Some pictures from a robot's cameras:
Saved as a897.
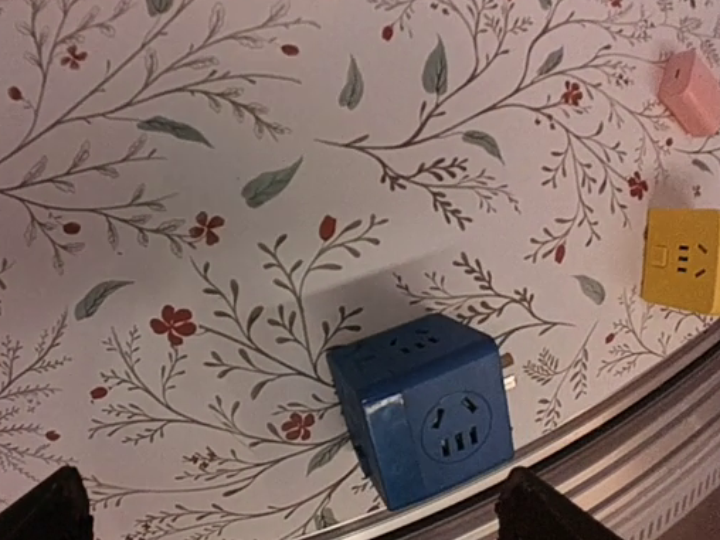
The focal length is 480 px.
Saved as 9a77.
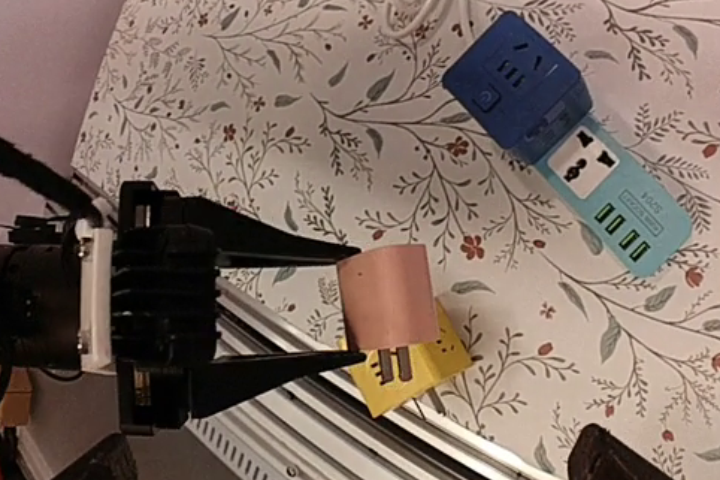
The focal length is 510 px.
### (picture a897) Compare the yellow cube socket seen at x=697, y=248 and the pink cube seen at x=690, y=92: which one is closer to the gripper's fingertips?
The yellow cube socket.

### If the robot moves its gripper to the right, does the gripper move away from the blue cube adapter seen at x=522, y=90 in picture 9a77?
No.

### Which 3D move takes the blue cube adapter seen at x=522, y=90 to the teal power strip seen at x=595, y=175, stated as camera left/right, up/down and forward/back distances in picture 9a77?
5.7 cm right, then 4.2 cm down, then 2.8 cm forward.

